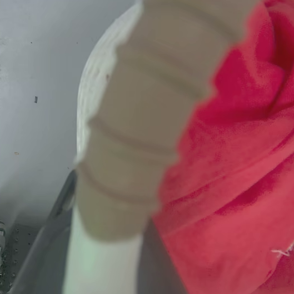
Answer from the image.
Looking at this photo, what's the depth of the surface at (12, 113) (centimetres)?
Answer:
~40.1 centimetres
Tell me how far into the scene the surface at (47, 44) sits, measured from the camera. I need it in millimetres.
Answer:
~395 millimetres
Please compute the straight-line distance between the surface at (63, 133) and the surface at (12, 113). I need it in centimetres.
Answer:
~8.4 centimetres
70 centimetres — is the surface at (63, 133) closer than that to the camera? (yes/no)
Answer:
yes
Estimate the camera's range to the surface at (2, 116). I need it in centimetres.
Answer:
~39.7 centimetres
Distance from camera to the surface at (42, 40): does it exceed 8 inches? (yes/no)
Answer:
yes
